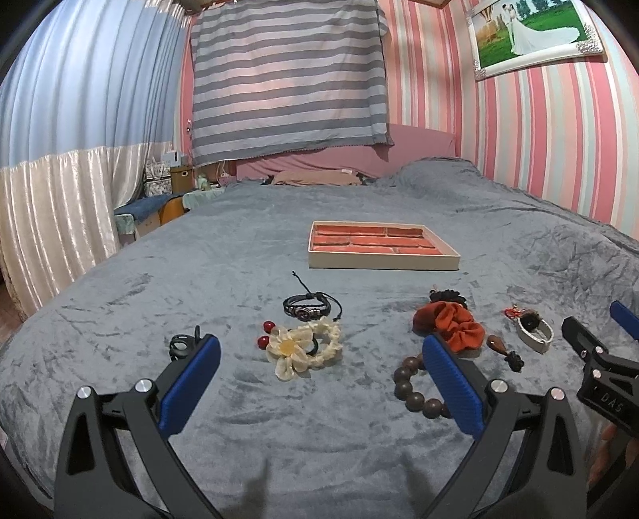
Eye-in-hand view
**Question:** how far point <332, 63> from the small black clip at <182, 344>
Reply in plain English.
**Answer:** Roughly 7.4 ft.

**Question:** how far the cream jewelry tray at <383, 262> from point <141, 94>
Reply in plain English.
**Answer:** Roughly 7.7 ft.

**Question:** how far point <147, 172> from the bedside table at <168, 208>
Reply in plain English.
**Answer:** Roughly 1.4 ft.

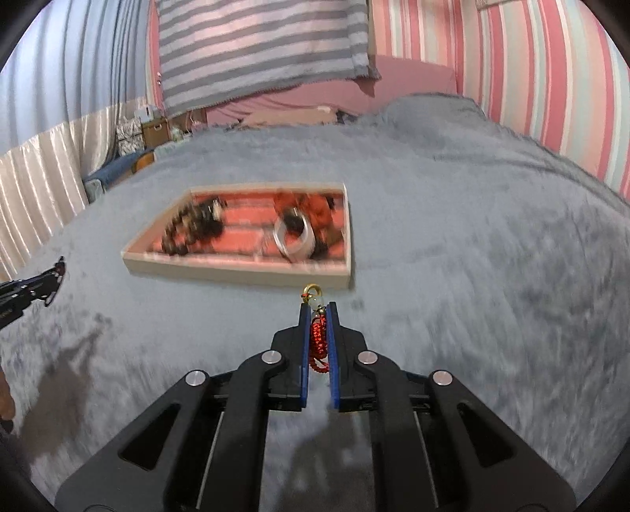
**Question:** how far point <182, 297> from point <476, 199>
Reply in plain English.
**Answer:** Roughly 1.7 ft.

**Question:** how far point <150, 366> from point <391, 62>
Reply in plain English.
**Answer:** Roughly 6.7 ft.

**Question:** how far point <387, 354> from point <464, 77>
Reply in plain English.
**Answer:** Roughly 6.7 ft.

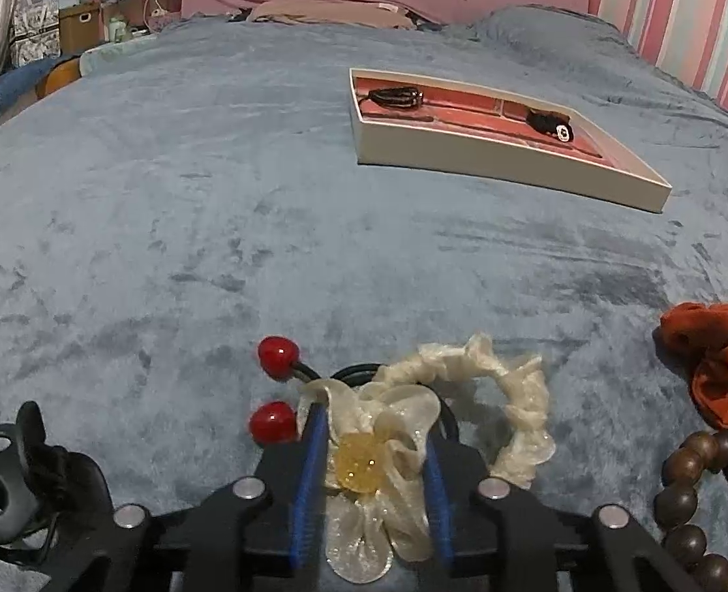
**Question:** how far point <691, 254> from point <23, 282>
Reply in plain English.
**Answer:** Roughly 1.7 ft.

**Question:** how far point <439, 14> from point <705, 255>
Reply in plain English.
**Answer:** Roughly 5.8 ft.

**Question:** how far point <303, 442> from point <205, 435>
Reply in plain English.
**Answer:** Roughly 0.2 ft.

